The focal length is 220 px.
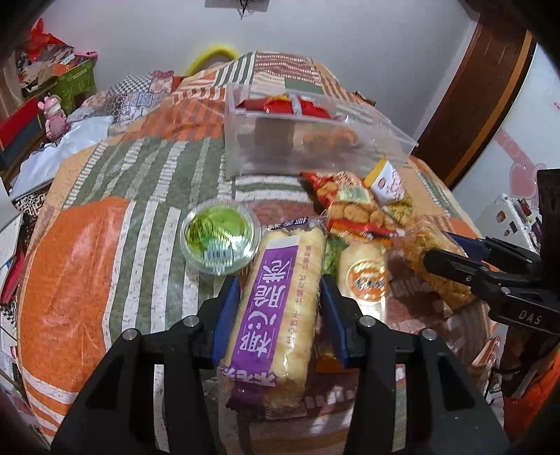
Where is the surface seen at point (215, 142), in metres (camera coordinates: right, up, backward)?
(-0.088, 0.112, -0.263)

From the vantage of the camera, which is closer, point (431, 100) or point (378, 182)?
point (378, 182)

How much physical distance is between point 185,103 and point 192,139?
146mm

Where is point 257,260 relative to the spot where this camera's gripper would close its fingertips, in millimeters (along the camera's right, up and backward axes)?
(-14, 14, 5)

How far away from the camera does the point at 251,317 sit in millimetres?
96

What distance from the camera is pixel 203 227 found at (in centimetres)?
14.7

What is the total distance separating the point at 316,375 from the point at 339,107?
0.40m

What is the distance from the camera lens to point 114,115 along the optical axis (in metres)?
0.61

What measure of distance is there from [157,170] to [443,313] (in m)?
0.34

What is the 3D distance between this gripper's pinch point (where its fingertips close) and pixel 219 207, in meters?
0.07

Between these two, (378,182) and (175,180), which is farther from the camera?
(378,182)

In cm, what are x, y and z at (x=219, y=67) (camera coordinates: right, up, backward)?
(-24.3, 63.7, -66.3)

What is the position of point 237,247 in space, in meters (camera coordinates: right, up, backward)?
(-0.030, -0.014, -0.144)

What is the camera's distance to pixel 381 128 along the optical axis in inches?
12.16

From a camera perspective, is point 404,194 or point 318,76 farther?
point 318,76

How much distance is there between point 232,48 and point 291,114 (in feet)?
4.87

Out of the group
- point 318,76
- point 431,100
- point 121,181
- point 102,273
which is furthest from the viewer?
point 431,100

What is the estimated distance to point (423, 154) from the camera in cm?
189.3

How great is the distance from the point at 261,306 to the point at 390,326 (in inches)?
4.26

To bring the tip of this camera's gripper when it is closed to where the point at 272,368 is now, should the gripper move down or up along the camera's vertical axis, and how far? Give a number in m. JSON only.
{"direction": "down", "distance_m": 0.022}

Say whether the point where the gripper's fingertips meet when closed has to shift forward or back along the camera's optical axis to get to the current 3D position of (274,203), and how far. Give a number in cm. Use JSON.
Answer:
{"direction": "forward", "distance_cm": 8.4}

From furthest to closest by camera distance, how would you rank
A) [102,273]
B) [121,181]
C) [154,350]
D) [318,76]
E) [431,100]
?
1. [431,100]
2. [318,76]
3. [121,181]
4. [102,273]
5. [154,350]

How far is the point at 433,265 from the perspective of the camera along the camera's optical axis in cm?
12.5

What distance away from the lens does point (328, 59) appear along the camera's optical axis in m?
1.27

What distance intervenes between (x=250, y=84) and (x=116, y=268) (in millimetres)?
481

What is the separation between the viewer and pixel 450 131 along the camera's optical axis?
147.0 cm

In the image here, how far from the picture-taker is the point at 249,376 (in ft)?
0.23
